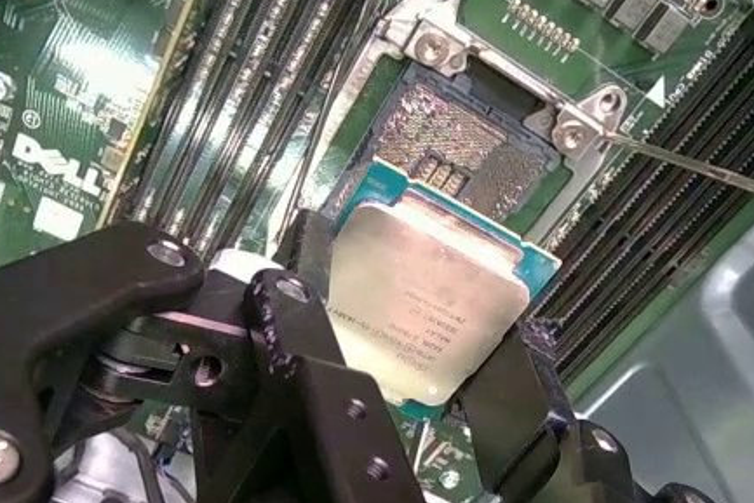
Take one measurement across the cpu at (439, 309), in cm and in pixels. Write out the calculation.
Actual size ≈ 4.2 cm
Edge pixels: (331, 247), (498, 344)
Apparent size = sqrt((498 - 331)^2 + (344 - 247)^2) = 193 px
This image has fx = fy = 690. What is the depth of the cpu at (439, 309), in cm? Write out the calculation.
Depth = focal length * actual size / apparent size = 690 * 4.2 / 193 = 15.0 cm
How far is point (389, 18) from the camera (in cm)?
17.7
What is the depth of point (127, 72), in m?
0.188
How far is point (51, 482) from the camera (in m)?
0.063
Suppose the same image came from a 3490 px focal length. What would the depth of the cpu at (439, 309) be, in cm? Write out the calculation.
Depth = focal length * actual size / apparent size = 3490 * 4.2 / 193 = 75.9 cm
